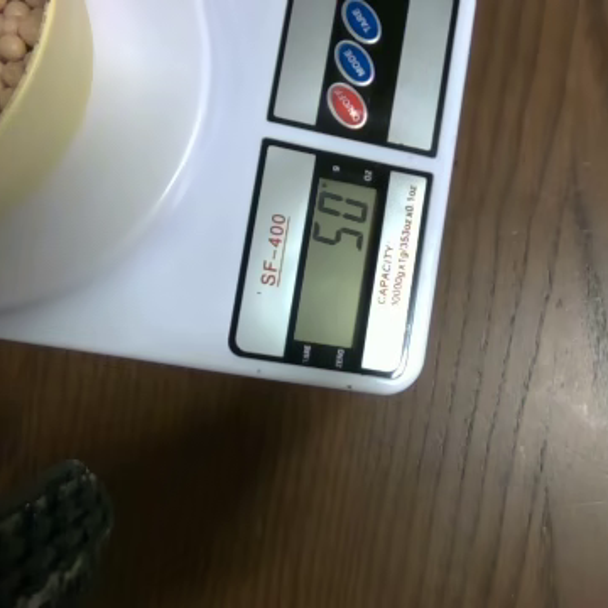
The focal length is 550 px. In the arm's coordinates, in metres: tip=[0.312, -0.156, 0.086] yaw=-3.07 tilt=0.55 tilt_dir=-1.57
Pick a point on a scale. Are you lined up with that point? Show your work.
Scale: pixel (218, 245)
Spot straight below the gripper: (351, 426)
Error right in the image: about -0.041 m
Error up in the image: about 0.058 m
Image right, in the arm's axes = (cos(yaw), sin(yaw)) = (cos(-3.07), sin(-3.07)) = (-0.997, -0.072)
Image up, in the arm's axes = (-sin(yaw), cos(yaw)) = (0.072, -0.997)
Move = error right * image right + error up * image up = -0.041 * (-0.997, -0.072) + 0.058 * (0.072, -0.997) = (0.045, -0.055) m
Goal = tip + move = (0.312, -0.156) + (0.045, -0.055) = (0.357, -0.211) m
Length of the move = sqrt(0.045^2 + (-0.055)^2) = 0.071 m
Lined up (within 0.02 m)? 0.071 >= 0.02, so no
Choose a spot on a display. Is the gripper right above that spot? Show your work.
Display: pixel (342, 222)
Spot straight below the gripper: (351, 426)
Error right in the image: about -0.004 m
Error up in the image: about 0.067 m
Image right, in the arm's axes = (cos(yaw), sin(yaw)) = (cos(-3.07), sin(-3.07)) = (-0.997, -0.072)
Image up, in the arm's axes = (-sin(yaw), cos(yaw)) = (0.072, -0.997)
Move = error right * image right + error up * image up = -0.004 * (-0.997, -0.072) + 0.067 * (0.072, -0.997) = (0.009, -0.067) m
Goal = tip + move = (0.312, -0.156) + (0.009, -0.067) = (0.321, -0.223) m
Length of the move = sqrt(0.009^2 + (-0.067)^2) = 0.068 m
Lined up (within 0.02 m)? 0.068 >= 0.02, so no
